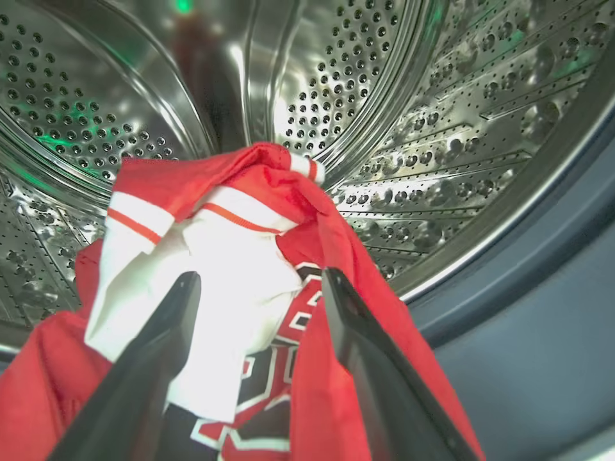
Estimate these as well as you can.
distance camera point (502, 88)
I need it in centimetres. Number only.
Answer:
28.1
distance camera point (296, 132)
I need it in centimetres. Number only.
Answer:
40.4
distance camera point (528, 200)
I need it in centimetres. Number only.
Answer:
15.9
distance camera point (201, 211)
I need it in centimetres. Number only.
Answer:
13.7
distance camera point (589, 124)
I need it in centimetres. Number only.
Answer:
14.2
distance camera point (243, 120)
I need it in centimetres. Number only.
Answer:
35.5
